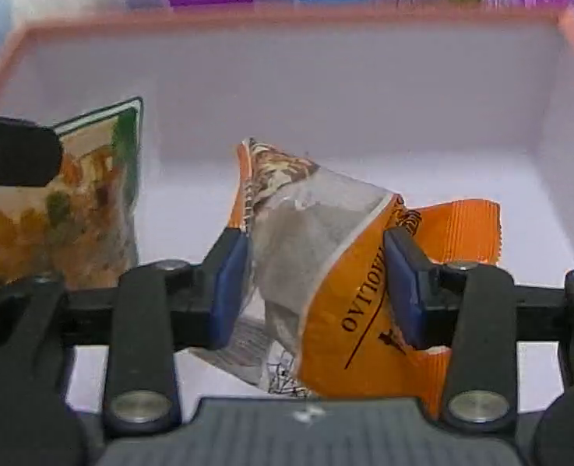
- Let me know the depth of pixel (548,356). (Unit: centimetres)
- ~27.9 cm
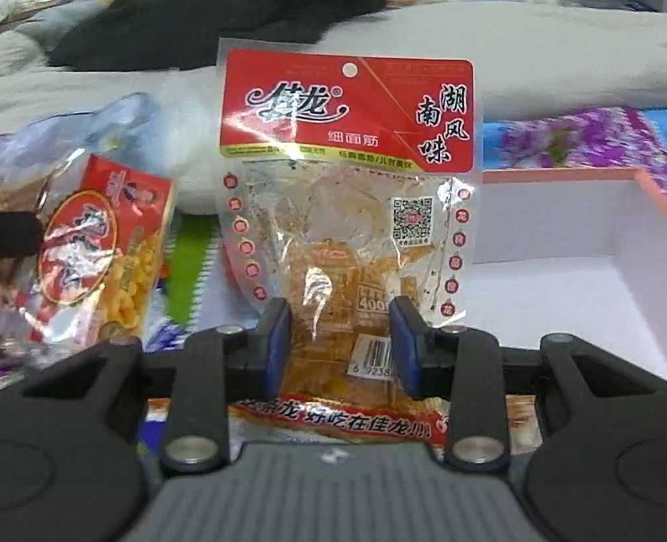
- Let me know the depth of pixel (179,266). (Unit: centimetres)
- ~51.0 cm
